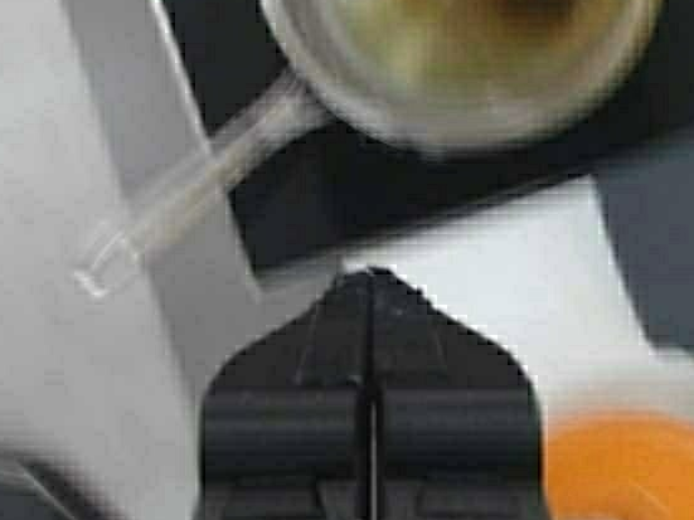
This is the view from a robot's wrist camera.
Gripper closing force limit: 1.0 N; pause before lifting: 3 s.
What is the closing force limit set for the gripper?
1.0 N
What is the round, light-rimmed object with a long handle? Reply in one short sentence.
It is a pan.
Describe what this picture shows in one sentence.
A blurry wrist-camera view shows a black gripper below a pan with a long handle and yellowish-brown contents, with a rounded orange object at the lower right.
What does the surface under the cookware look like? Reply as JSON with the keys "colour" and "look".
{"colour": "black", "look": "dark flat panel with a pale border"}
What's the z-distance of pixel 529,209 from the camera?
0.439m
